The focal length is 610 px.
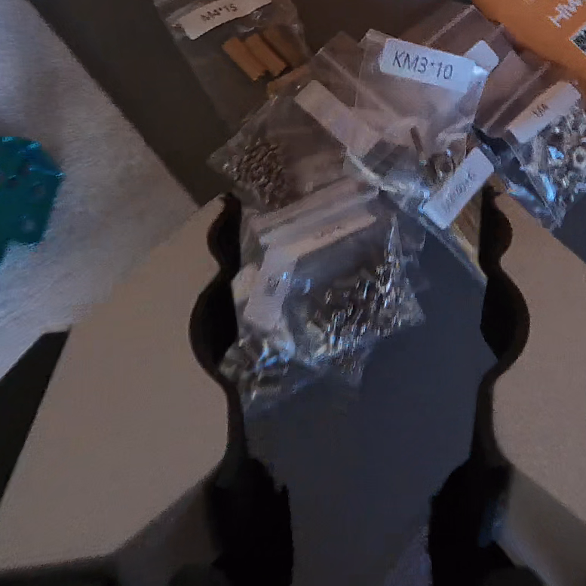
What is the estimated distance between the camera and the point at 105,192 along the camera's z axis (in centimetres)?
19.0

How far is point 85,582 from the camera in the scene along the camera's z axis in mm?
66

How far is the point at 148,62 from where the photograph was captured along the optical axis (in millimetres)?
198

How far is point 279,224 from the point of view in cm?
18.7

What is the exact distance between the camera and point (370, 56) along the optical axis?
0.184 meters

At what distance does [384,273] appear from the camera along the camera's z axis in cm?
19.0

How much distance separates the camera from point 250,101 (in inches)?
7.91
